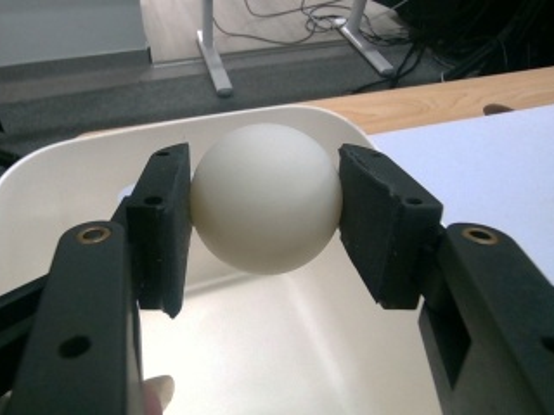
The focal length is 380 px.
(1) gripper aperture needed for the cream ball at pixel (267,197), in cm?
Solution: Around 4.3cm across.
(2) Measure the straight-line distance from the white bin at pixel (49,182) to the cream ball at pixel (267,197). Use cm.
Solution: Approximately 13.4cm.
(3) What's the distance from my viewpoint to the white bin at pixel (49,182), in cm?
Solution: About 18.9cm.
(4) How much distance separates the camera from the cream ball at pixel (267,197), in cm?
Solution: Approximately 10.4cm.
